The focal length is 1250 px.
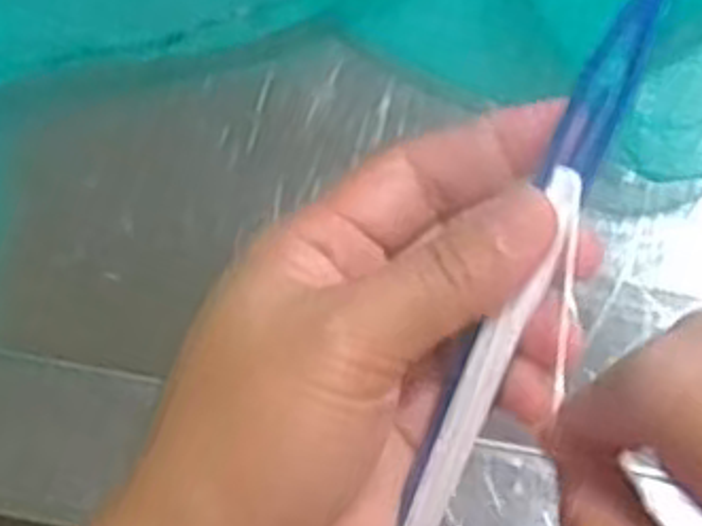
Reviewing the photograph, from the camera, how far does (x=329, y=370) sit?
0.259 metres

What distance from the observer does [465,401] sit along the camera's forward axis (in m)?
0.289

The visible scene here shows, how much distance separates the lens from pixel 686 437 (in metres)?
0.216

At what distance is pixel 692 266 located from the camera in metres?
0.427

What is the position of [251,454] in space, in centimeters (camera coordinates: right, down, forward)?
(-2.0, 3.9, 25.5)

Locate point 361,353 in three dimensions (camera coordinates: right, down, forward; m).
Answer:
(0.002, 0.019, 0.261)

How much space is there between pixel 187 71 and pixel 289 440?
22.9cm

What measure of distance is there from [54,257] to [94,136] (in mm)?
47

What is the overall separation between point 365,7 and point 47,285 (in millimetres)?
153

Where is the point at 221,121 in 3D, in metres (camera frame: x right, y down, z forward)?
(-0.047, -0.051, 0.459)

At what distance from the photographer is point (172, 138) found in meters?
0.458

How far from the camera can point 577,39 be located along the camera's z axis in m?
0.434

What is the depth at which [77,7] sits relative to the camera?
1.545 feet

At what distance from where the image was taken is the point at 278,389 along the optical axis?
0.256m

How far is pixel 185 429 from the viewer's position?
10.28 inches
